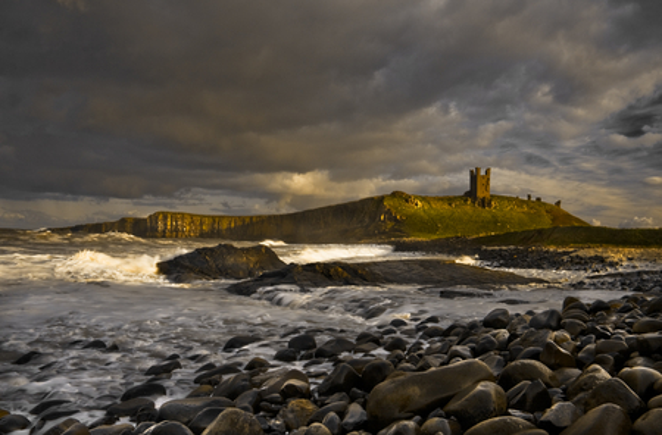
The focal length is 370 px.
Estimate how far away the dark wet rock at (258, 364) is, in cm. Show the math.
Edges: (244, 367), (270, 366)
Real size ≈ 30.8 cm
Size in the image = sqrt((270 - 244)^2 + (367 - 366)^2) = 26 px
Distance from the camera = focal length * real size / size in the image = 370 * 30.8 / 26 = 438.3 cm
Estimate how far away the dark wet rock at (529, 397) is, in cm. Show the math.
Edges: (507, 397), (550, 397)
Real size ≈ 29.0 cm
Size in the image = 550 - 507 = 43 px
Distance from the camera = focal length * real size / size in the image = 370 * 29.0 / 43 = 249.5 cm
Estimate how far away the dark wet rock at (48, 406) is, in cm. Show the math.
Edges: (30, 413), (67, 399)
Real size ≈ 37.0 cm
Size in the image = sqrt((67 - 30)^2 + (413 - 399)^2) = 40 px
Distance from the camera = focal length * real size / size in the image = 370 * 37.0 / 40 = 342.2 cm
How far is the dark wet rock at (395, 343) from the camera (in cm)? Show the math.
Edges: (384, 345), (407, 344)
Real size ≈ 29.5 cm
Size in the image = sqrt((407 - 384)^2 + (345 - 344)^2) = 23 px
Distance from the camera = focal length * real size / size in the image = 370 * 29.5 / 23 = 474.6 cm
